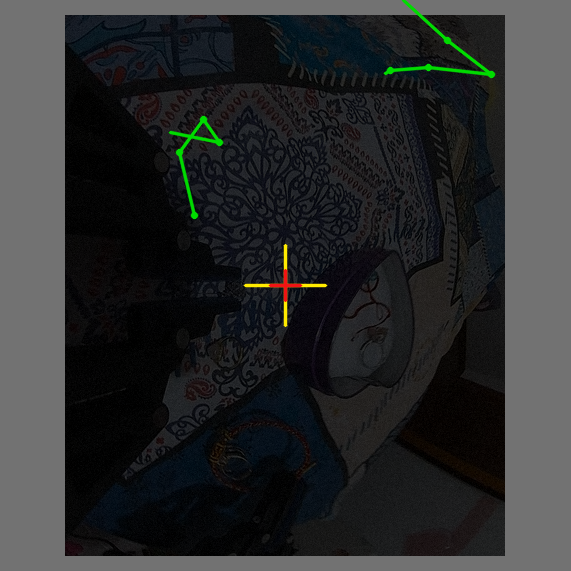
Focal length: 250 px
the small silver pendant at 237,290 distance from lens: 13.1 cm.
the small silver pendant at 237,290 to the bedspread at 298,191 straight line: 6.7 cm.
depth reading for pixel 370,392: 20.0 cm.
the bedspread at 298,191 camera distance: 14.2 cm.
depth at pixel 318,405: 16.6 cm.
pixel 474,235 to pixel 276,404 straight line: 56.4 cm.
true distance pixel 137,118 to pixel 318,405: 19.6 cm.
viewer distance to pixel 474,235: 45.5 cm.
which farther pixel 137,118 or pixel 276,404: Pixel 276,404.
